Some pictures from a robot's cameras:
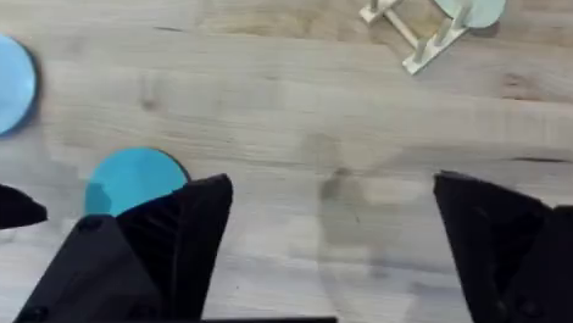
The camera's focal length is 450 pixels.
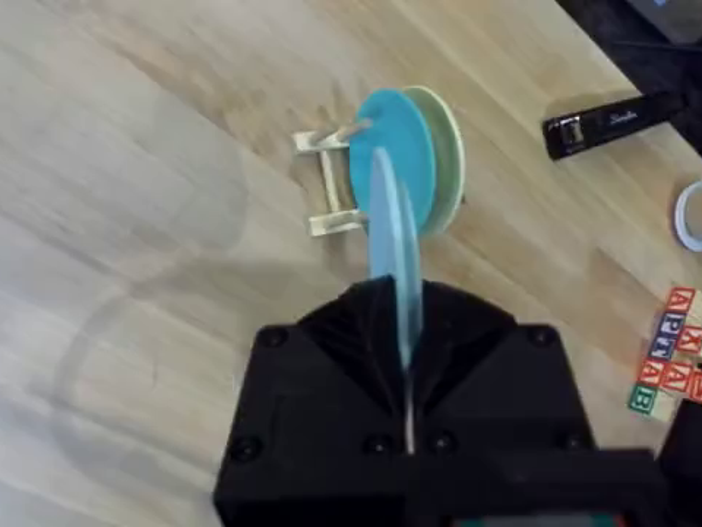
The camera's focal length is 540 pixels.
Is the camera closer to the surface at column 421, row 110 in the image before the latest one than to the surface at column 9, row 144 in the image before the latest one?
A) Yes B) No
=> A
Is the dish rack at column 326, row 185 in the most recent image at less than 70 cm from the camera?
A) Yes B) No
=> A
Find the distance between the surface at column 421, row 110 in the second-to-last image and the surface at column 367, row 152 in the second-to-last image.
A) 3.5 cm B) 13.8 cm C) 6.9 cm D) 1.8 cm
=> C
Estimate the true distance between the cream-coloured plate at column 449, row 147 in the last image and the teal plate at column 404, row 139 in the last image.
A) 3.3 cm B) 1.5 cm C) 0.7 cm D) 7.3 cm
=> A
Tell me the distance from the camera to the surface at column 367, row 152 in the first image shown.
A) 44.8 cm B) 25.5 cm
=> A
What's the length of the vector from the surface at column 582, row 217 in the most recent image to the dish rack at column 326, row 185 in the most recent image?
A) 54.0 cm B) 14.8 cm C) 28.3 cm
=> C
